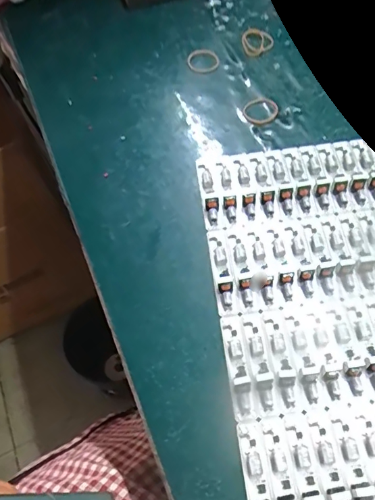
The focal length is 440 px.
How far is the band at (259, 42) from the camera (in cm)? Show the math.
Edges: (241, 42), (274, 42)
Physical span ≈ 3.3 cm
Apparent span = 274 - 241 = 33 px
Distance = focal length * physical span / apparent span = 440 * 3.3 / 33 = 44.0 cm
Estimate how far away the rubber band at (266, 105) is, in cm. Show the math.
Edges: (242, 112), (279, 112)
Physical span ≈ 3.4 cm
Apparent span = 279 - 242 = 37 px
Distance = focal length * physical span / apparent span = 440 * 3.4 / 37 = 40.4 cm
